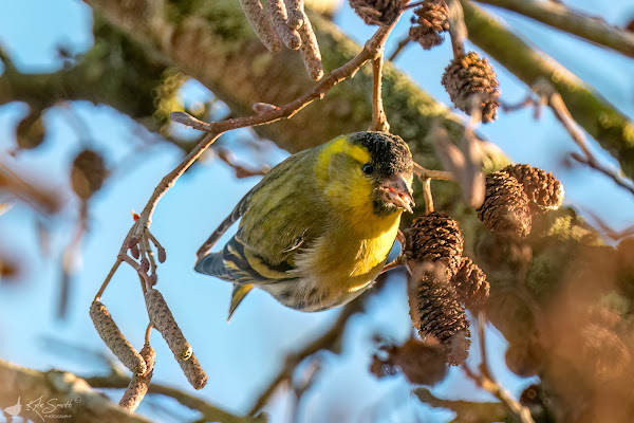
[INFO] gripper opening for the thin twig at pixel (242, 123): 0.4 centimetres.
[INFO] width across the catkin at pixel (115, 338): 0.7 centimetres.
[INFO] longest extent of the catkin at pixel (115, 338): 3.3 centimetres.
